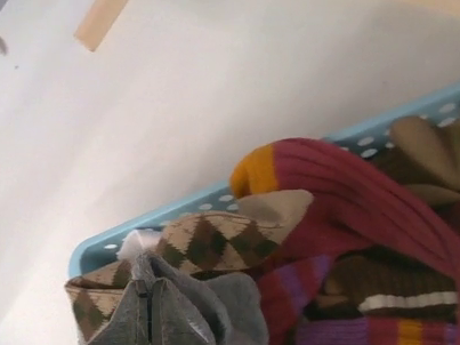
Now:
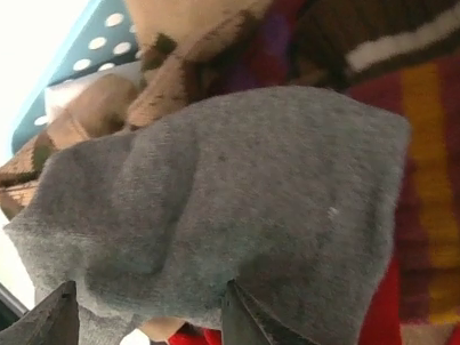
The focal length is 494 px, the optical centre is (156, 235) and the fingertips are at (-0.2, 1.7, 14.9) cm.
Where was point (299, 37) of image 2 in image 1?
[334, 272]
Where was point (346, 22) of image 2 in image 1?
[369, 278]
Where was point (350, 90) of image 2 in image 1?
[366, 318]
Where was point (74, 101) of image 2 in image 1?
[154, 245]
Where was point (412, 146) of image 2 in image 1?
out of view
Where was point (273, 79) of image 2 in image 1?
[309, 290]
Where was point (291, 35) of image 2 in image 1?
[329, 269]
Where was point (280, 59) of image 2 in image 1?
[317, 280]
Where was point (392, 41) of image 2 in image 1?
[393, 299]
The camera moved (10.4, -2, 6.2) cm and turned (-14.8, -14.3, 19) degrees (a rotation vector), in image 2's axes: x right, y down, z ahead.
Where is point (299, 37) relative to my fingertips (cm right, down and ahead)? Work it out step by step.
Match in image 1: (334, 272)
Lens distortion: small
Without the rotation = (334, 272) rotated by (14.8, 14.3, -19) degrees = (478, 47)
Parallax in x = 478 - 299 = 179 px
Pixels from centre = 478 - 156 = 322 px
Depth = (focal length * move right - pixels from centre * move ahead) / parallax = (494 * 10.4 - 322 * 6.2) / 179 = (5137.6 - 1996.4) / 179 = 3141.2 / 179 = 17.5 cm
Right of the camera = (x - centre x) * depth / focal length = (299 - 156) * 17.5 / 494 = 5.1 cm
Down from the camera = (y - centre y) * depth / focal length = (37 - 235) * 17.5 / 494 = -7.0 cm
From the fingertips = (right, down, depth) - fingertips = (5.1, -7.0, 17.5) - (-0.2, 1.7, 14.9) = (5.3, -8.7, 2.6) cm
Between the fingers? no
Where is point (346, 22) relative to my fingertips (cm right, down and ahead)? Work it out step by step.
Match in image 1: (369, 278)
Lens distortion: small
Without the rotation = (369, 278) rotated by (14.8, 14.3, -19) degrees = (525, 38)
Parallax in x = 525 - 346 = 179 px
Pixels from centre = 525 - 156 = 369 px
Depth = (focal length * move right - pixels from centre * move ahead) / parallax = (494 * 10.4 - 369 * 6.2) / 179 = (5137.6 - 2287.8) / 179 = 2849.8 / 179 = 15.9 cm
Right of the camera = (x - centre x) * depth / focal length = (346 - 156) * 15.9 / 494 = 6.1 cm
Down from the camera = (y - centre y) * depth / focal length = (22 - 235) * 15.9 / 494 = -6.9 cm
From the fingertips = (right, down, depth) - fingertips = (6.1, -6.9, 15.9) - (-0.2, 1.7, 14.9) = (6.3, -8.6, 1.0) cm
Between the fingers? no
